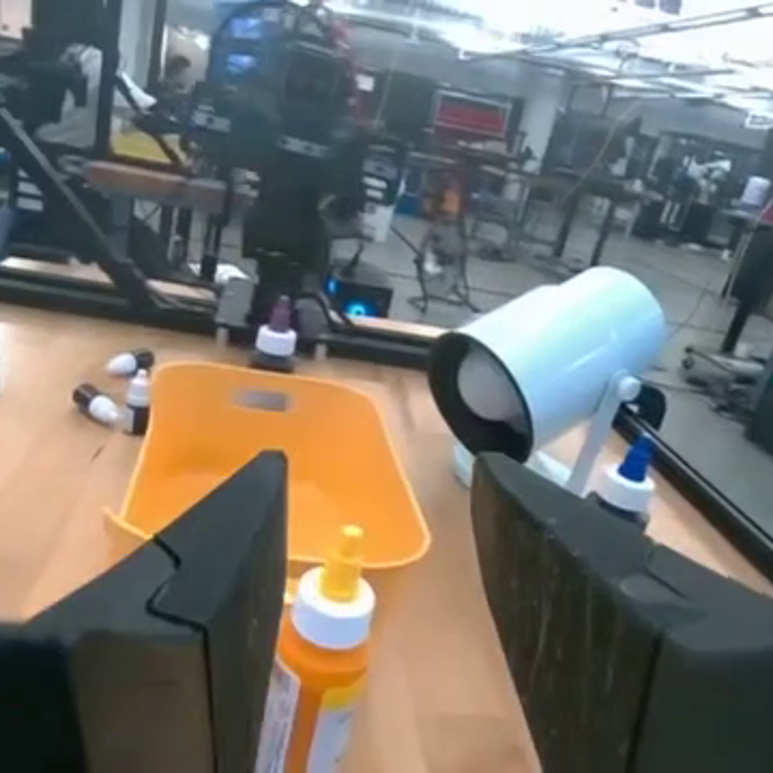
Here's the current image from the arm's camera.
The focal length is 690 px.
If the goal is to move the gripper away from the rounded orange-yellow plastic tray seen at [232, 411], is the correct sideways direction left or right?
Right
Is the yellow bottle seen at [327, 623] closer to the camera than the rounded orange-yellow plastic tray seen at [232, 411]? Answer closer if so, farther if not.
Closer
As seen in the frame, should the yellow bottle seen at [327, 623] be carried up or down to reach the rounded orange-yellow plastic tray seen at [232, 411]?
Up
